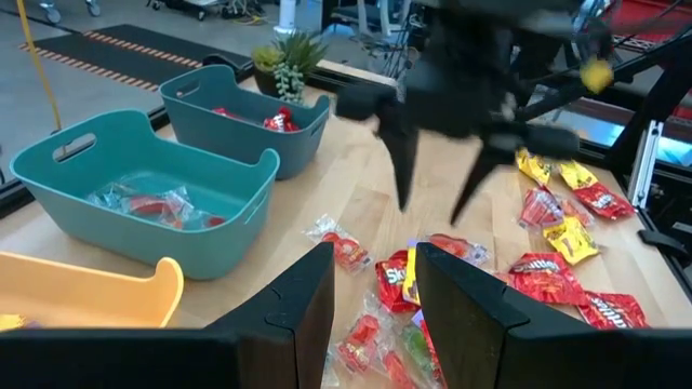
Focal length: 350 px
Question: Can you estimate how far point <233, 246> is from point <350, 74>? I need it in centimeters. Tell me briefly.
Answer: The distance is about 58.7 centimetres.

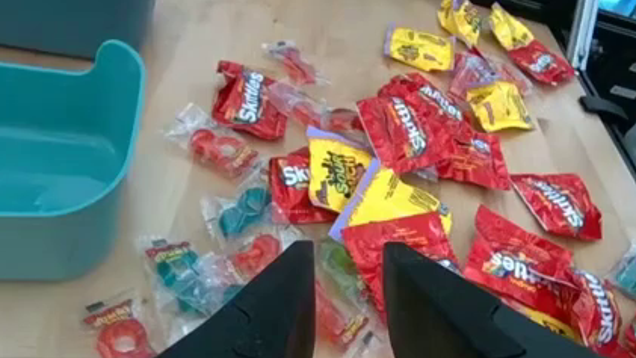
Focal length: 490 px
Question: Can you estimate how far point <597, 287> is from point <481, 14>? I need it in centimeters. Tell me briefly.
Answer: The distance is about 46.5 centimetres.

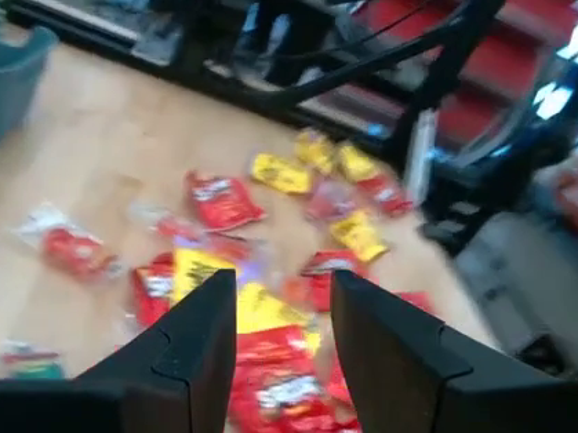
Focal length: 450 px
Question: Can you estimate how far point <210, 175> is from point <134, 144>? I need it in centimeters. Tell me briefly.
Answer: The distance is about 8.7 centimetres.

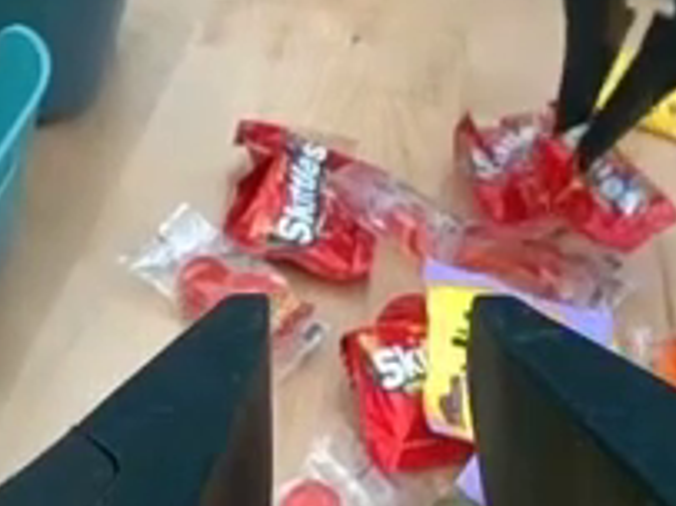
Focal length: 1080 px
Question: Can you estimate how far point <591, 114> is from point <407, 404>? I need it in centimeters. Tell me briefly.
Answer: The distance is about 15.4 centimetres.

